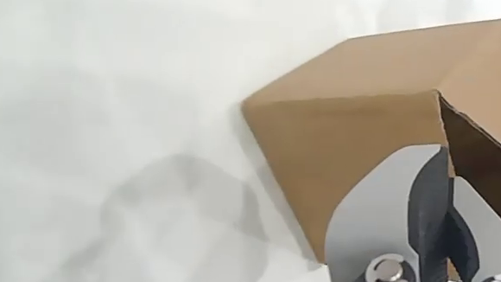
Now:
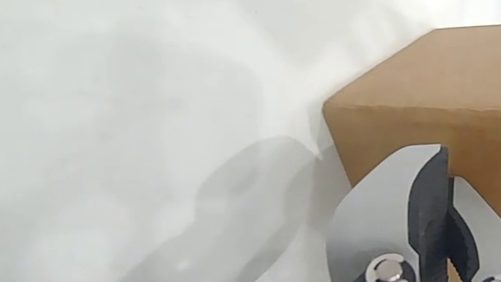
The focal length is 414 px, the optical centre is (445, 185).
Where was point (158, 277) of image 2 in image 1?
[102, 274]
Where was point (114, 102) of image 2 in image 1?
[39, 124]
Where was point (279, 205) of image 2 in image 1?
[210, 200]
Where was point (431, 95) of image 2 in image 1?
[337, 86]
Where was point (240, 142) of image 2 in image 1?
[163, 147]
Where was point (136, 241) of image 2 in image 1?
[76, 244]
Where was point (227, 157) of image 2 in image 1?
[153, 162]
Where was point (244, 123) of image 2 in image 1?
[165, 129]
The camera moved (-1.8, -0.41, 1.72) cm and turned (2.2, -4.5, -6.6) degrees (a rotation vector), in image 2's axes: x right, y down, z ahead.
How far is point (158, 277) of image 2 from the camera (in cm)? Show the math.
Match in image 1: (102, 274)
Lens distortion: too large to triangulate
Estimated depth ~ 9.7 cm
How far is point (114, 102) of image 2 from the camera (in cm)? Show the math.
Match in image 1: (39, 124)
Lens distortion: too large to triangulate
Estimated depth ~ 8.6 cm
